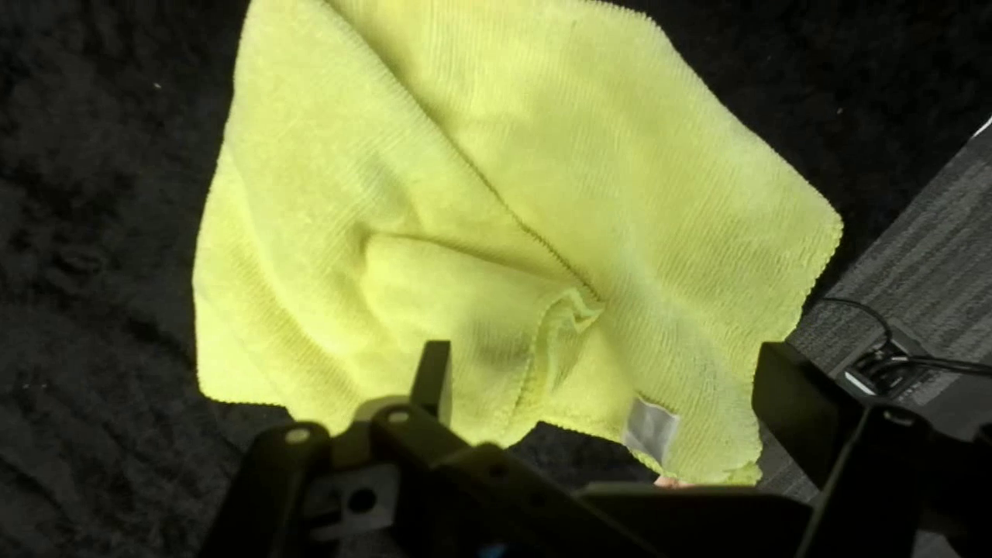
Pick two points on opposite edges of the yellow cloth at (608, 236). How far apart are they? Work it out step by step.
Physical size ≈ 20.6 cm
Opposite edges: (213, 181), (823, 267)
Apparent size = √((823 - 213)² + (267 - 181)²) = 616 px
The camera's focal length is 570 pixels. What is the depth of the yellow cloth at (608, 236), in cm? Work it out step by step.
Depth = focal length · physical size / apparent size = 570 · 20.6 / 616 = 19.1 cm
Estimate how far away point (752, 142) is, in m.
0.180
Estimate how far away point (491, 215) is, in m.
0.191
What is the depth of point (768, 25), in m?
0.180
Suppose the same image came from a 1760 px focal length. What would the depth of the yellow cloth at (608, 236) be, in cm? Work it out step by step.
Depth = focal length · physical size / apparent size = 1760 · 20.6 / 616 = 58.9 cm
